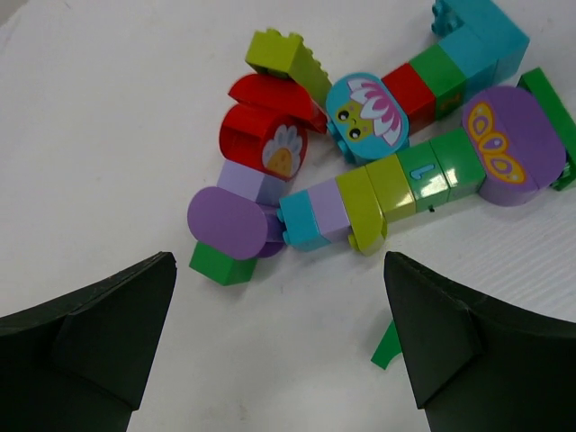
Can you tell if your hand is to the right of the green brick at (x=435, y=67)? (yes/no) no
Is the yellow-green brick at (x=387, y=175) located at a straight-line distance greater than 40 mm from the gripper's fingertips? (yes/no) yes
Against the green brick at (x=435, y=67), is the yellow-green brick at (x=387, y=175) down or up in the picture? down
